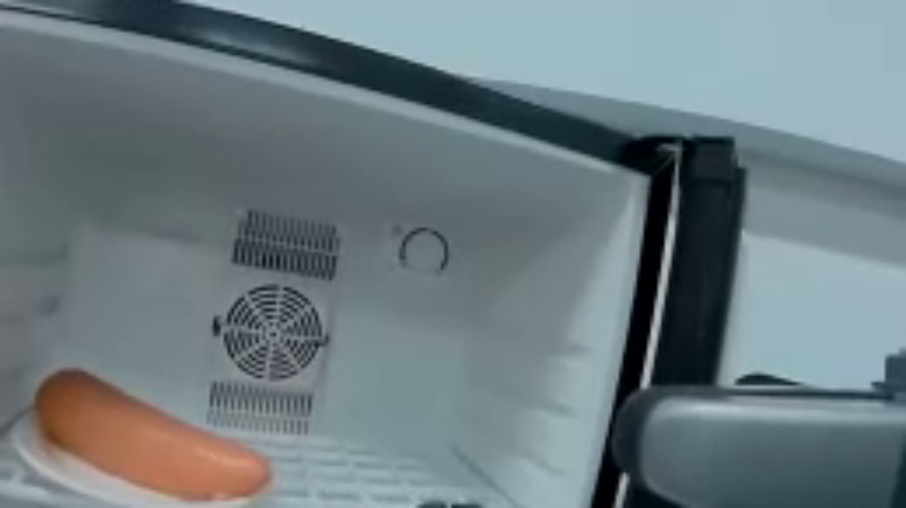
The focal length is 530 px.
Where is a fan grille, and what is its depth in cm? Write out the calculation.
Location: (271, 331)
Edge pixels: (227, 356), (315, 312)
Span in the image = √((315 - 227)² + (356 - 312)²) = 98 px
Actual span ≈ 8.5 cm
Depth = focal length · actual span / span in the image = 530 · 8.5 / 98 = 46.0 cm
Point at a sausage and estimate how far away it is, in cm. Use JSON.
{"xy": [82, 411], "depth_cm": 27.8}
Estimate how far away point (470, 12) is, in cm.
95.4
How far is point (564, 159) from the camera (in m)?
0.296
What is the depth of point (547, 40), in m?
0.913
